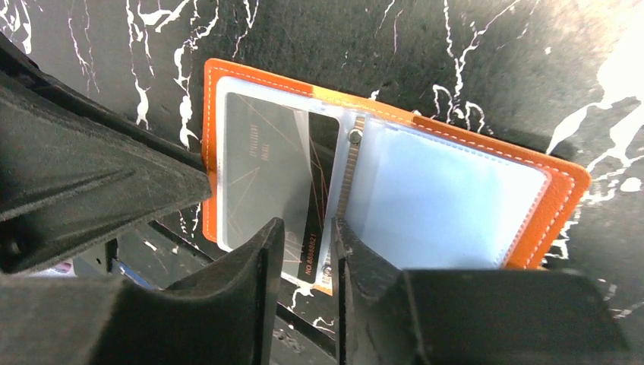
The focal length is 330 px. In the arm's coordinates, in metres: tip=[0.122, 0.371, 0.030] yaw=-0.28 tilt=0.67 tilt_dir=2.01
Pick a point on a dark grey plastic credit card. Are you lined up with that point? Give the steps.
Dark grey plastic credit card: at (266, 163)
Going straight down, the gripper lands at: (307, 223)
Gap right in the picture ~ -0.019 m
Gap up in the picture ~ 0.026 m
Picture right, in the arm's axes = (cos(yaw), sin(yaw)) = (cos(-0.28), sin(-0.28)) = (0.961, -0.276)
Picture up, in the arm's axes = (-sin(yaw), cos(yaw)) = (0.276, 0.961)
Move = gap right * picture right + gap up * picture up = -0.019 * (0.961, -0.276) + 0.026 * (0.276, 0.961) = (-0.011, 0.030) m
New position = tip + move = (0.122, 0.371) + (-0.011, 0.030) = (0.111, 0.401) m
Length of the move = sqrt((-0.011)**2 + 0.030**2) = 0.032 m
Lined up (within 0.02 m)? 0.032 >= 0.02, so no
